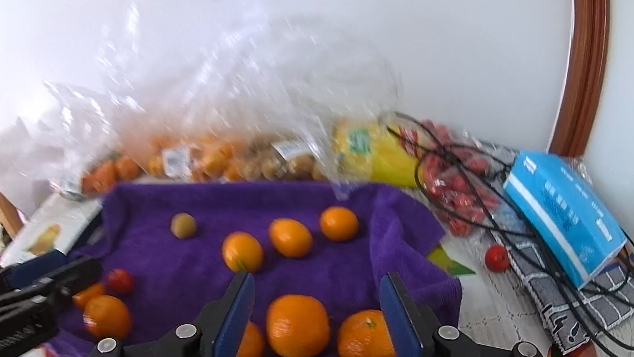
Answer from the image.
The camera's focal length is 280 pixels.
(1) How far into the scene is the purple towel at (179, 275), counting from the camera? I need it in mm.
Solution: The purple towel at (179, 275) sits about 226 mm away.
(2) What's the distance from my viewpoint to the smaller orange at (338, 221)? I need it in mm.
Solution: Around 251 mm.
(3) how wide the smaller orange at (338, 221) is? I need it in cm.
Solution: 3.5 cm wide.
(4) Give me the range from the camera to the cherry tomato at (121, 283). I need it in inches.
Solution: Its depth is about 7.7 in.
